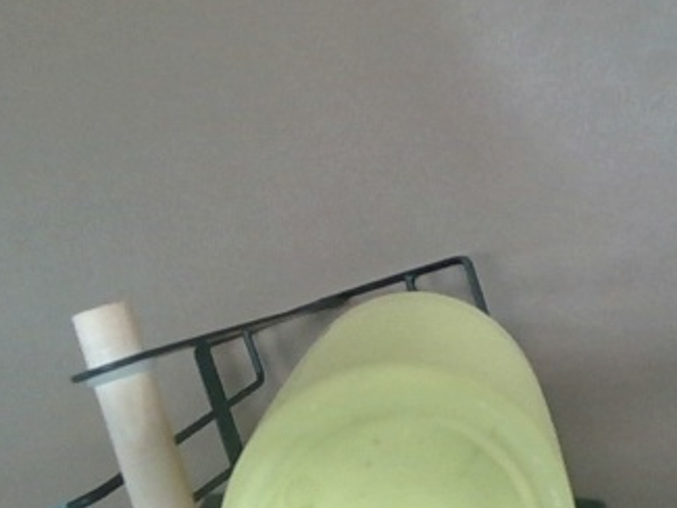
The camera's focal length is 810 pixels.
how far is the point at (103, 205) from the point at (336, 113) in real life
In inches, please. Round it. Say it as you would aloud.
five inches

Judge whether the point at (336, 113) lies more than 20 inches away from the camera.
no

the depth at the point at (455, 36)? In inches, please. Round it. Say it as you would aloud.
fourteen inches

